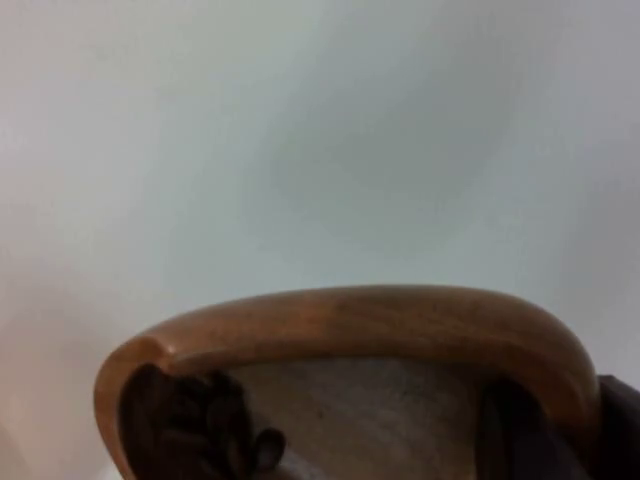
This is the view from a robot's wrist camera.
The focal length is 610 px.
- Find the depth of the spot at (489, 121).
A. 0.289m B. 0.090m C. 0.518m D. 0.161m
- A
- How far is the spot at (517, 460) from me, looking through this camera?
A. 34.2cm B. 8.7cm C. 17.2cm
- B
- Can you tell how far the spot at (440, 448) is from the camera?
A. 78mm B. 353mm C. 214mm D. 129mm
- D
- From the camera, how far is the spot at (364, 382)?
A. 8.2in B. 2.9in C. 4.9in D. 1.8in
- C
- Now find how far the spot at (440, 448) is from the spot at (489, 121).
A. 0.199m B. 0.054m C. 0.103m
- A
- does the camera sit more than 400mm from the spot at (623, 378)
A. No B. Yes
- A
